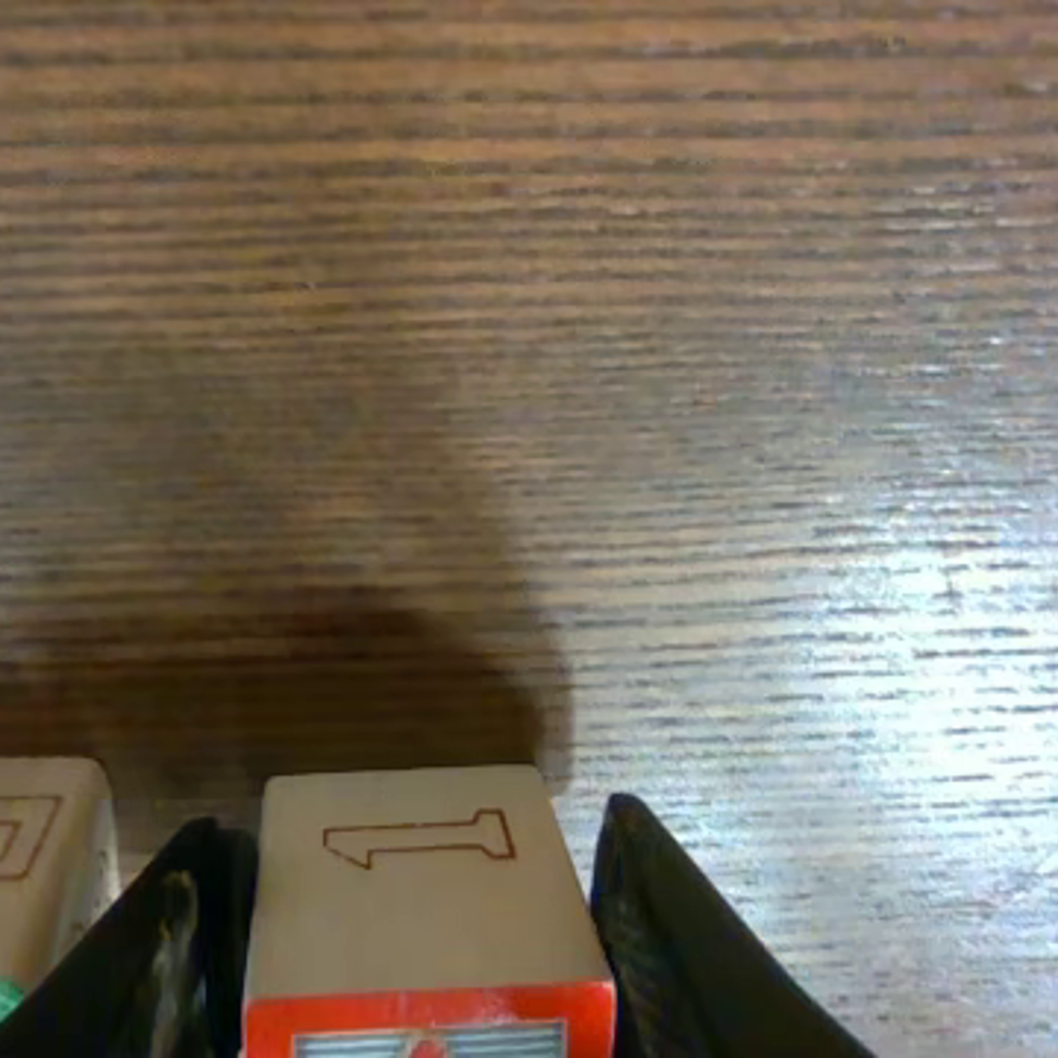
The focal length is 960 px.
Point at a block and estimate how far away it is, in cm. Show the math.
Pixel: (424, 936)
Opposite edges: (257, 912), (586, 912)
Apparent size = 586 − 257 = 329 px
Physical size ≈ 2.8 cm
Depth = focal length × physical size ÷ apparent size = 960 × 2.8 ÷ 329 = 8.2 cm
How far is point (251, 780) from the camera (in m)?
0.10
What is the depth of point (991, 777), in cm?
10.9
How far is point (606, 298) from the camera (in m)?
0.09
